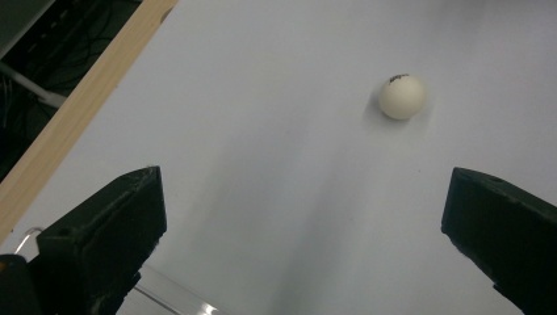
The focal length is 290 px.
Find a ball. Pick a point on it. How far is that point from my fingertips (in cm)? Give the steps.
Where the fingertips would meet: at (302, 176), depth ≈ 11.4 cm
Ball: at (402, 96), depth ≈ 24.1 cm
Ahead = object depth − fingertip depth = 24.1 − 11.4 = 12.7 cm
Right of the fingertips ≈ 9.6 cm
Down from the fingertips ≈ -5.9 cm
Straight-line distance = √(ahead² + right² + down²) = √(12.7² + 9.6² + (-5.9)²) = 17.0 cm
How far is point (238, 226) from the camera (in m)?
0.263
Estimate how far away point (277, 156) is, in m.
0.283
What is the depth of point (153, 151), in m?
0.317
